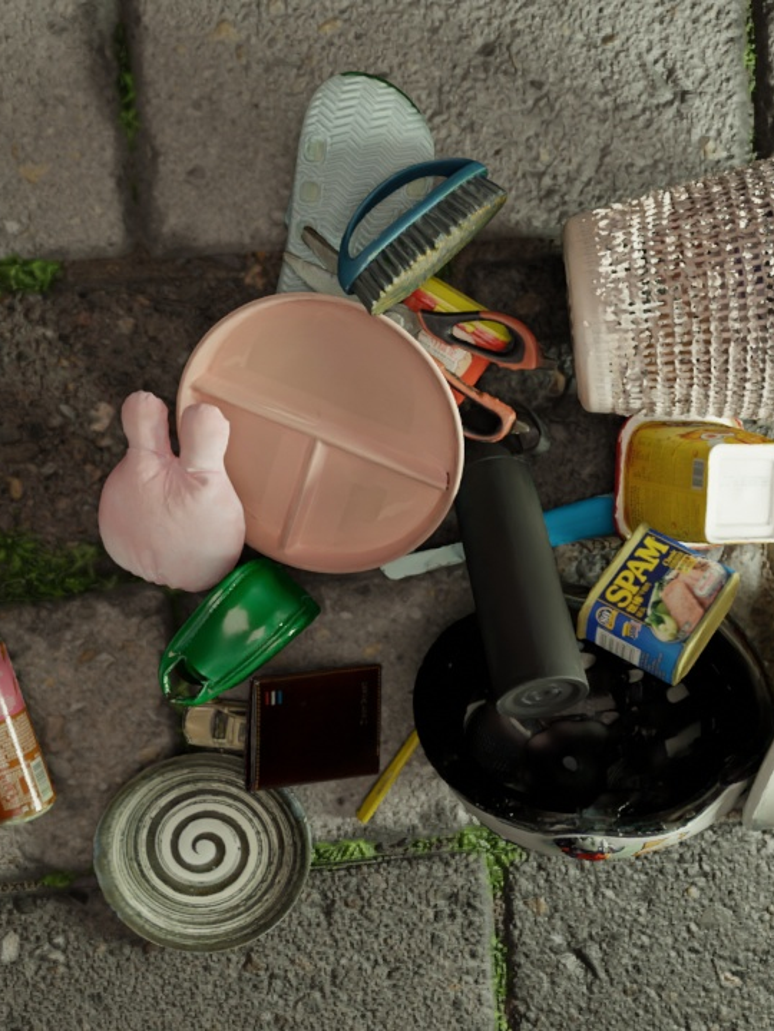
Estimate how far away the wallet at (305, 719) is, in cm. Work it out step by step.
Opposite edges: (248, 726), (381, 726)
Actual size across the view ≈ 10.8 cm
Size in pixels = 381 − 248 = 133 px
Focal length ≈ 1320 px
Distance = focal length × actual size / size in pixels = 1320 × 10.8 / 133 = 107.2 cm
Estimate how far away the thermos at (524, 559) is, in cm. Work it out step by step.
Opposite edges: (488, 441), (546, 716)
Actual size across the view ≈ 21.1 cm
Size in pixels = √((546 − 488)² + (716 − 441)²) = 281 px
Distance = focal length × actual size / size in pixels = 1320 × 21.1 / 281 = 99.1 cm
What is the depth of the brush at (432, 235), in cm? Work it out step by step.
Opposite edges: (342, 289), (483, 164)
Actual size across the view ≈ 13.5 cm
Size in pixels = √((483 − 342)² + (289 − 164)²) = 188 px
Distance = focal length × actual size / size in pixels = 1320 × 13.5 / 188 = 94.8 cm
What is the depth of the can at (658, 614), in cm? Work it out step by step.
Opposite edges: (601, 574), (713, 634)
Actual size across the view ≈ 9.5 cm
Size in pixels = √((713 − 601)² + (634 − 574)²) = 127 px
Distance = focal length × actual size / size in pixels = 1320 × 9.5 / 127 = 98.7 cm
